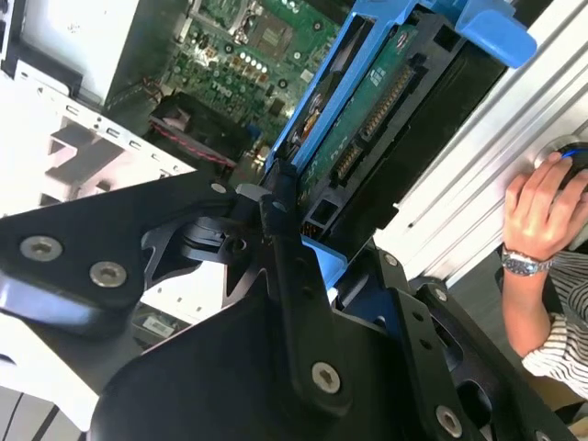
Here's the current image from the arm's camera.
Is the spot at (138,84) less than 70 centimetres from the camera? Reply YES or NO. YES.
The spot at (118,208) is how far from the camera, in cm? 8.6 centimetres.
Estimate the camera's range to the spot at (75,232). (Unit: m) 0.074 metres.
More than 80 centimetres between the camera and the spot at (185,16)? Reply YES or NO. NO.
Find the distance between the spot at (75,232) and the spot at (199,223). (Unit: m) 0.039 metres.
